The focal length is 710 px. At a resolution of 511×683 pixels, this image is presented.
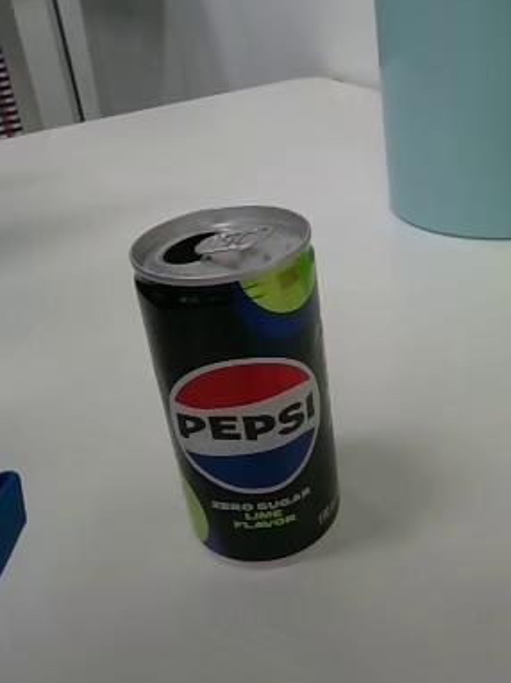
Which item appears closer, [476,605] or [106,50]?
[476,605]

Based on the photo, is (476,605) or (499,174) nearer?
(476,605)

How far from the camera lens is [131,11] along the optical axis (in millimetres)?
1830

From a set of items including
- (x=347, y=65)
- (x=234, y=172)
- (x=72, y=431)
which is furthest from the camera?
(x=347, y=65)

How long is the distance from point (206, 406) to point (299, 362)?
2.9 centimetres

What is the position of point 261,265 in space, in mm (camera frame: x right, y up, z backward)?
(2, 20, -179)

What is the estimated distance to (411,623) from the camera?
20.2 centimetres

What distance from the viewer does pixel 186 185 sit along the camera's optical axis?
0.588 metres

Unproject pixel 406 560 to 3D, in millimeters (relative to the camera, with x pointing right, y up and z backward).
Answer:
(47, -67, -221)

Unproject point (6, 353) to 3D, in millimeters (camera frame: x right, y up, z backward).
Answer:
(-130, -6, -371)

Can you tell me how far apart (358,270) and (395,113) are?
0.342ft

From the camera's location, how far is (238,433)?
202 mm

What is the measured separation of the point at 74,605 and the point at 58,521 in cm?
4.0

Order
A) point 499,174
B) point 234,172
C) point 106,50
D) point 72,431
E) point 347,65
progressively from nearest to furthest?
1. point 72,431
2. point 499,174
3. point 234,172
4. point 347,65
5. point 106,50

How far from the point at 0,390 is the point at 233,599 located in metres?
0.176

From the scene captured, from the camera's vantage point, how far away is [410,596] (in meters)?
0.209

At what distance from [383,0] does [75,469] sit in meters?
0.308

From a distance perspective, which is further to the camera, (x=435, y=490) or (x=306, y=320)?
(x=435, y=490)

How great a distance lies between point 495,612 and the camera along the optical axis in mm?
201

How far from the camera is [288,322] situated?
0.188 m

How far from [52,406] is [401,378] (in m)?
0.156

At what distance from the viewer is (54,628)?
0.714 ft

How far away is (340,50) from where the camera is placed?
90.5 centimetres
